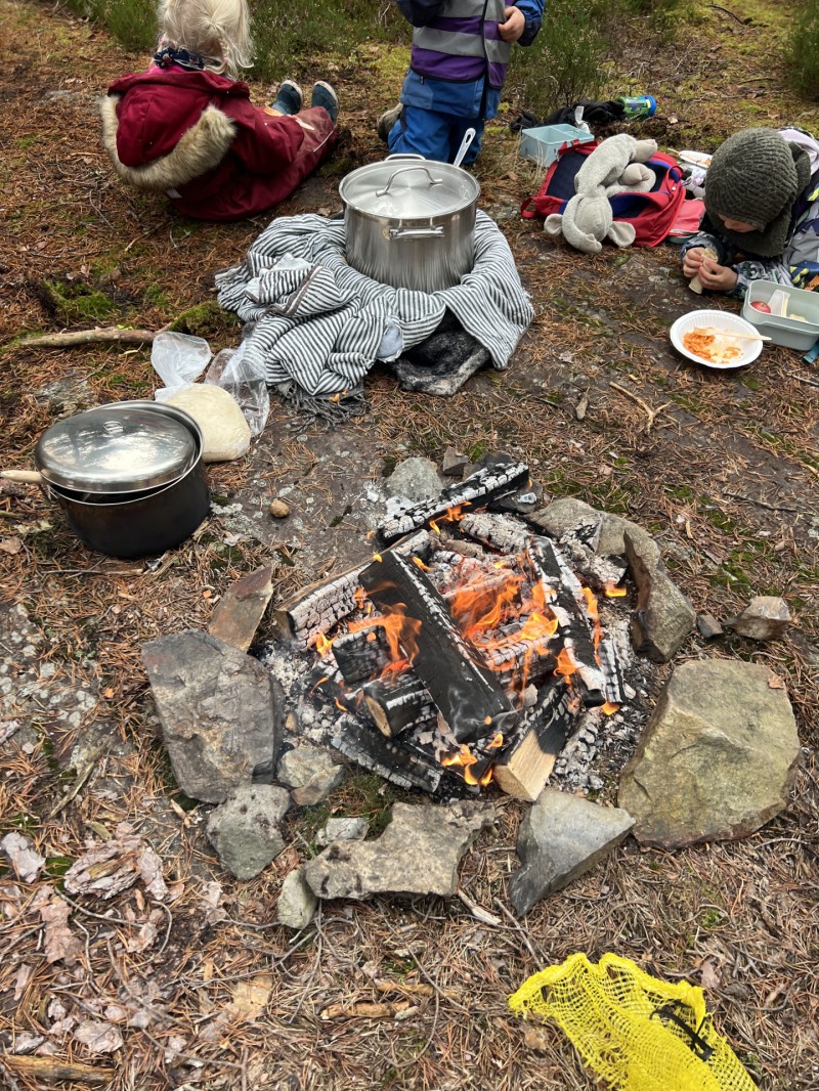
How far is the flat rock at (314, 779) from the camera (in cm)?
224.4
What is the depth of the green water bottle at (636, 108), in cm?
569.1
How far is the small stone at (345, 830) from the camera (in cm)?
212.5
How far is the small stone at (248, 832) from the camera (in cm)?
209.0
